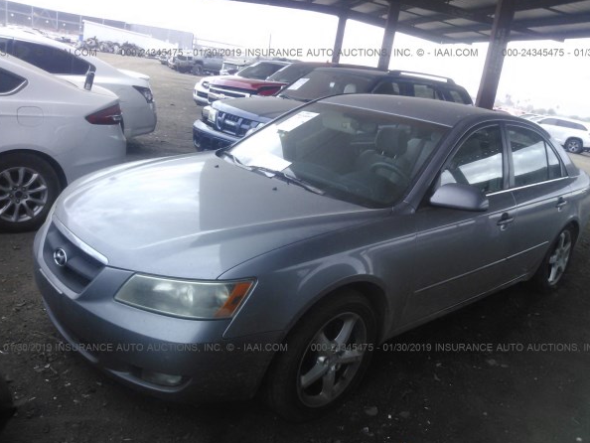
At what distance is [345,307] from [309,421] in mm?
609

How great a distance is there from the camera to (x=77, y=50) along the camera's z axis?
695cm

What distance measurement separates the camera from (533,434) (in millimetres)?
2754

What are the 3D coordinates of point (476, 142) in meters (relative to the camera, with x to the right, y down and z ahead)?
(1.19, -0.52, 3.38)

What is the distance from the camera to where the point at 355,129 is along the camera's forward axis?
11.4 ft

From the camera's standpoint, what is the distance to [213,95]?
11467 mm

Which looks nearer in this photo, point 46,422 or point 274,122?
point 46,422

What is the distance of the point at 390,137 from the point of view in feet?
10.8

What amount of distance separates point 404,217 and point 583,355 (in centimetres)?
203

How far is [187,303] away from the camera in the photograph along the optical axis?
2140 millimetres

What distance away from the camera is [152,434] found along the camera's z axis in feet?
7.79

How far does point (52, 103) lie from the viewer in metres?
4.41

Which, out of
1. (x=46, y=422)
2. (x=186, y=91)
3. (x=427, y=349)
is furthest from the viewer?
(x=186, y=91)

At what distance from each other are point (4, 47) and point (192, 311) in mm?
5433

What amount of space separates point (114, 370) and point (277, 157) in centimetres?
173

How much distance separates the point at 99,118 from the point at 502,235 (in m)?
3.53

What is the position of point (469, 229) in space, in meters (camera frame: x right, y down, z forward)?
(1.07, 0.05, 3.15)

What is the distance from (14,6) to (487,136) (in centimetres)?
5531

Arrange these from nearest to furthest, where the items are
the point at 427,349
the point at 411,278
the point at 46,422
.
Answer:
the point at 46,422 → the point at 411,278 → the point at 427,349

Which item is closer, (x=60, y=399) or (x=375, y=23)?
(x=60, y=399)

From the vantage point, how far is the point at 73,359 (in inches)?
111

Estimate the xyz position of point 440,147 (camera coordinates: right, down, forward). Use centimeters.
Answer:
(88, -45, 312)
